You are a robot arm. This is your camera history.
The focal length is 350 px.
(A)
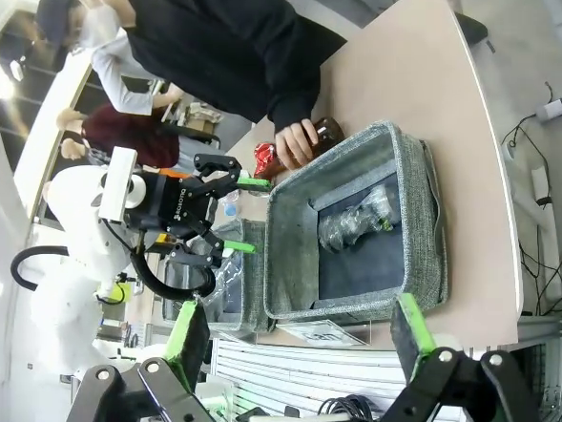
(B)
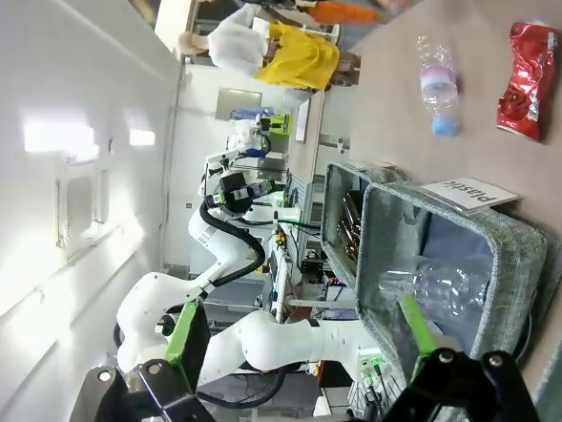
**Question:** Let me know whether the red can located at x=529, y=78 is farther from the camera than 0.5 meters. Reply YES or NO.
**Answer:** NO

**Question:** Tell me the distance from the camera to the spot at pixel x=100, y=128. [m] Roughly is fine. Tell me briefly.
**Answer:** The depth is 3.01 meters.

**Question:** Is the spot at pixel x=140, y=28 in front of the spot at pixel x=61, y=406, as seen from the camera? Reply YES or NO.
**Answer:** NO

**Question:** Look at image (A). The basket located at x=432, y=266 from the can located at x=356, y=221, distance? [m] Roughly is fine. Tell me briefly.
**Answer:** Best guess: 0.16 meters.

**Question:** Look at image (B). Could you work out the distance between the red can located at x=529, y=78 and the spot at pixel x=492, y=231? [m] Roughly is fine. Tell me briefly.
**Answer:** Around 0.16 meters.

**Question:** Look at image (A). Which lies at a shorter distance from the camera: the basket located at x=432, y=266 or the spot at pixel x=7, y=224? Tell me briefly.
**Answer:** The basket located at x=432, y=266 is in front.

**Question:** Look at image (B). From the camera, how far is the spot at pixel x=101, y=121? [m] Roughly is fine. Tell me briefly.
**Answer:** 3.00 meters, roughly.

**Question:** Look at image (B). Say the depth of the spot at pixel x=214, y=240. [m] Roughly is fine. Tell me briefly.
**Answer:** Roughly 0.84 meters.

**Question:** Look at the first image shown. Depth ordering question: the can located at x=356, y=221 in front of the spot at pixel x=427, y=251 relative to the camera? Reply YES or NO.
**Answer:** NO

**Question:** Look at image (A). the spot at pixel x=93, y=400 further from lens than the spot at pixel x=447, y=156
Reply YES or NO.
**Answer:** NO

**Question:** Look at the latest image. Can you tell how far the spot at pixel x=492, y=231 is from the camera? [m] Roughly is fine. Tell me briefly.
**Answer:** Maybe 0.25 meters.

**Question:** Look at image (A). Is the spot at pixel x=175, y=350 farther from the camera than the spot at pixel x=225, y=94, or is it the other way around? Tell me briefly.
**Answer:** Probably the spot at pixel x=225, y=94.

